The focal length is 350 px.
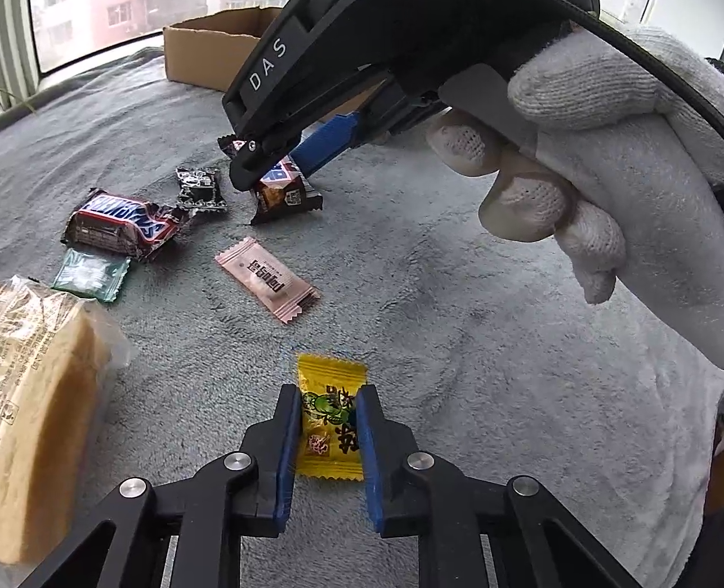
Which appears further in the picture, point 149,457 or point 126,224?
point 126,224

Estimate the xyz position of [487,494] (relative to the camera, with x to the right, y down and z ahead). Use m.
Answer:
(0.031, 0.047, 0.068)

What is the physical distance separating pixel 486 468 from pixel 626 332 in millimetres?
162

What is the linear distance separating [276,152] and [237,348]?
0.279 feet

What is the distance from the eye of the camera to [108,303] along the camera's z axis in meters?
0.125

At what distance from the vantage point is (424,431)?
4.96 inches

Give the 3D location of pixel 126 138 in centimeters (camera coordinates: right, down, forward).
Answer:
(-17.4, -12.2, 19.8)

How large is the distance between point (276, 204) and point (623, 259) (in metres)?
0.149

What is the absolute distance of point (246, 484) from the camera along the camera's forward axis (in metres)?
0.069

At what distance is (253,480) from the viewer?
71 mm

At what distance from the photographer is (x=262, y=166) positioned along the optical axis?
0.483 ft

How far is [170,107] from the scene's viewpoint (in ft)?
0.766

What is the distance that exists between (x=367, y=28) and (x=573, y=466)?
188 millimetres

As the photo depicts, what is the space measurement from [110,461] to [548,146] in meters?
0.177

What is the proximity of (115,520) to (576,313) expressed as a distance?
235mm

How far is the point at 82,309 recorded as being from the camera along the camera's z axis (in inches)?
3.61

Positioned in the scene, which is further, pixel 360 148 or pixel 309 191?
pixel 360 148

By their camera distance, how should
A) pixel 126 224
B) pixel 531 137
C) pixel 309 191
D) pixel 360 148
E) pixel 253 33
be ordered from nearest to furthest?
pixel 531 137
pixel 126 224
pixel 309 191
pixel 360 148
pixel 253 33

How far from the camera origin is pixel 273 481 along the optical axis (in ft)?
0.233

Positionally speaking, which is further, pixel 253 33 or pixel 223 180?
pixel 253 33

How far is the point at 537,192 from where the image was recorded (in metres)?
0.091

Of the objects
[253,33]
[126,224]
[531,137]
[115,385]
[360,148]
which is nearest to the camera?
[531,137]

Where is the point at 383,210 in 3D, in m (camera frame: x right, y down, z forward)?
(0.013, -0.048, 0.197)
